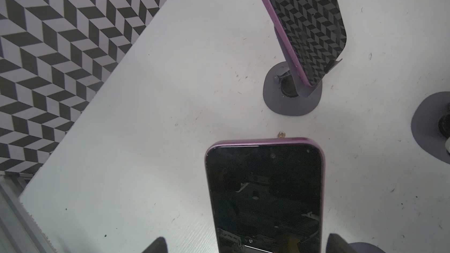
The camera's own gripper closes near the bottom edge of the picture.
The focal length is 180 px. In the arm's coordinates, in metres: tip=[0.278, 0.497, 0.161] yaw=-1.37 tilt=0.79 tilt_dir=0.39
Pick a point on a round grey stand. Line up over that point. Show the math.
Round grey stand: at (433, 108)
Going straight down, the gripper lands at: (256, 223)
Error right in the image: about 0.223 m
Error up in the image: about 0.131 m
Image right, in the arm's axes = (cos(yaw), sin(yaw)) = (cos(-1.37), sin(-1.37)) = (0.199, -0.980)
Image up, in the arm's axes = (-sin(yaw), cos(yaw)) = (0.980, 0.199)
Move = error right * image right + error up * image up = 0.223 * (0.199, -0.980) + 0.131 * (0.980, 0.199) = (0.173, -0.192) m
New position = tip + move = (0.278, 0.497) + (0.173, -0.192) = (0.451, 0.305) m
Length of the move = sqrt(0.173^2 + (-0.192)^2) = 0.258 m
Lined up already (within 0.02 m)? 0.258 >= 0.02, so no
